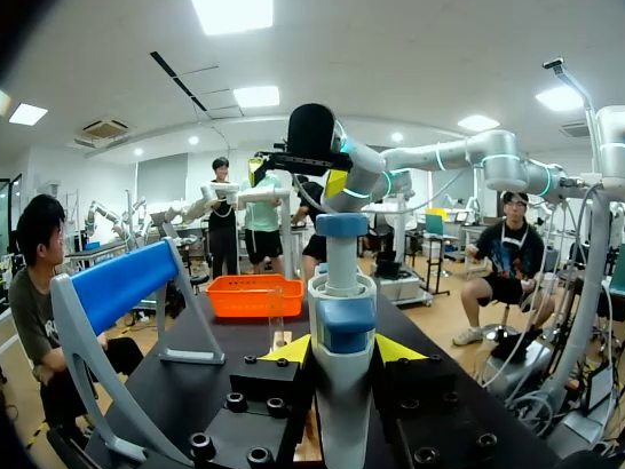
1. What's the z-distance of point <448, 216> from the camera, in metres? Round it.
That's 4.57 metres.
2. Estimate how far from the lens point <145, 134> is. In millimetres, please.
Roughly 3415 millimetres from the viewpoint.
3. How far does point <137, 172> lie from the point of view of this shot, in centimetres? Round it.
About 509 centimetres.
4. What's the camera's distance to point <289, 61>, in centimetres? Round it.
That's 211 centimetres.
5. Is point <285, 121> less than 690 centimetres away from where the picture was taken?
yes
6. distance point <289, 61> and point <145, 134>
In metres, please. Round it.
roughly 3.09 metres
